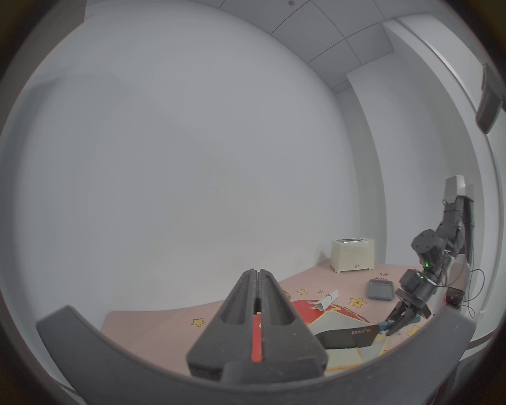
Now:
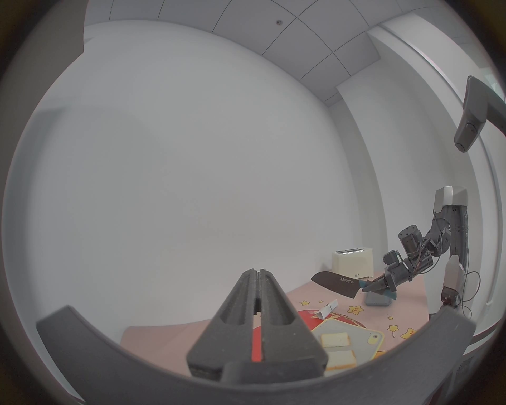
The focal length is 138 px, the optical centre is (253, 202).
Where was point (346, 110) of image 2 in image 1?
[354, 99]
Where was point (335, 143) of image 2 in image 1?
[341, 131]
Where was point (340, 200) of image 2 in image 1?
[342, 189]
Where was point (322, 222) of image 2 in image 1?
[323, 209]
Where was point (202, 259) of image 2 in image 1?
[193, 237]
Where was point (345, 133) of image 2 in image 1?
[352, 123]
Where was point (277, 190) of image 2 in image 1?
[280, 169]
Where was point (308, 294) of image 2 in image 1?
[306, 282]
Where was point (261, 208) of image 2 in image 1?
[262, 186]
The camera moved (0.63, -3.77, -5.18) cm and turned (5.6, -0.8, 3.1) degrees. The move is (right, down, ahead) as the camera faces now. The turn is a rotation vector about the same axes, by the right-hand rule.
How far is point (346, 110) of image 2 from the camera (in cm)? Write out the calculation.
Match in image 1: (354, 99)
Lens distortion: too large to triangulate
Depth by eye ≈ 160.4 cm
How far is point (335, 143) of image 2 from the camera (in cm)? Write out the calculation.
Match in image 1: (341, 131)
Lens distortion: too large to triangulate
Depth by eye ≈ 148.3 cm
